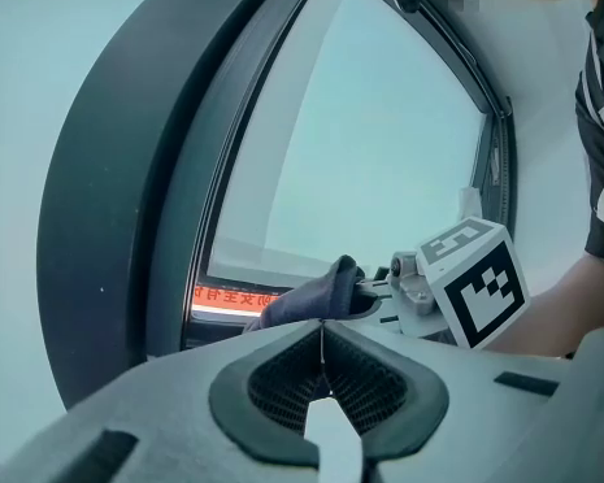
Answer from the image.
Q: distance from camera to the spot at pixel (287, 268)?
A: 15.2 in
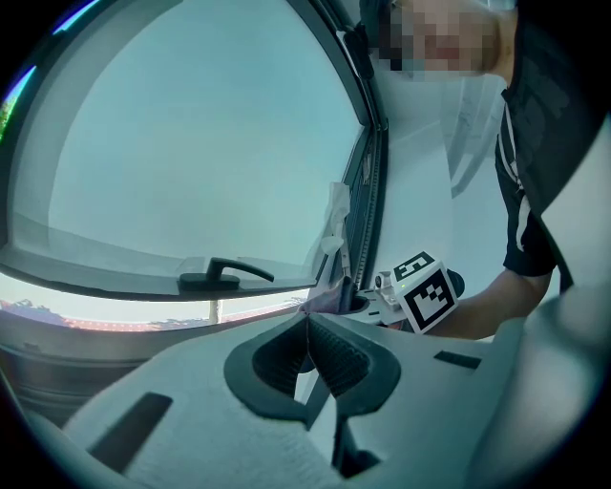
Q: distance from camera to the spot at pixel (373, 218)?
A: 19.1 in
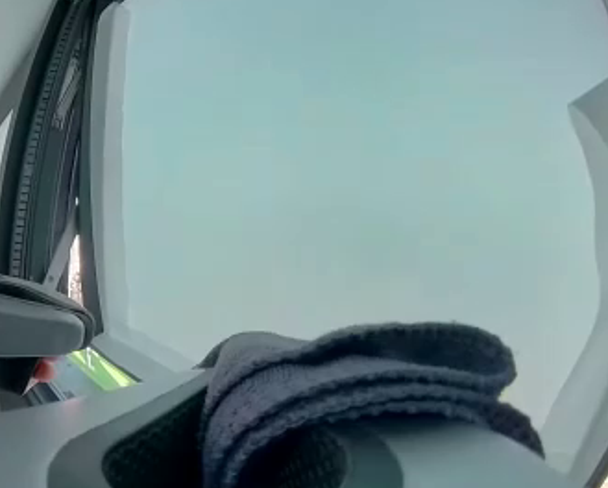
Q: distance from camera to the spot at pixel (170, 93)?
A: 14.4 in
